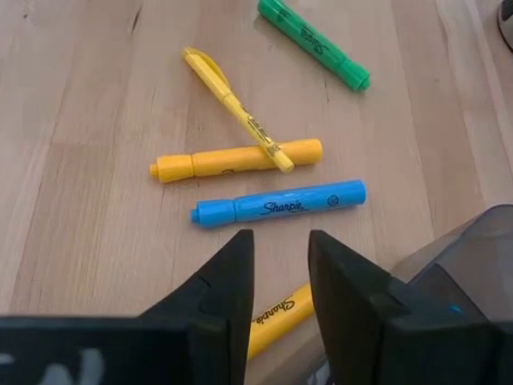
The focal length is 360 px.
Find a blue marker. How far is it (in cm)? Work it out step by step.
Pixel: (324, 197)
Edge pixels: (190, 216), (366, 192)
Size in pixels = √((366 - 190)² + (216 - 192)²) = 178 px
Physical size ≈ 11.8 cm
Depth = focal length × physical size / size in pixels = 360 × 11.8 / 178 = 23.9 cm
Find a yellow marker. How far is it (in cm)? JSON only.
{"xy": [208, 70], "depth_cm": 26.0}
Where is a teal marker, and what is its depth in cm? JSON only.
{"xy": [309, 34], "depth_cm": 29.2}
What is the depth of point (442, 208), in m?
0.268
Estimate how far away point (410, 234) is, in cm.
25.6
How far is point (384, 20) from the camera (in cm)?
33.8
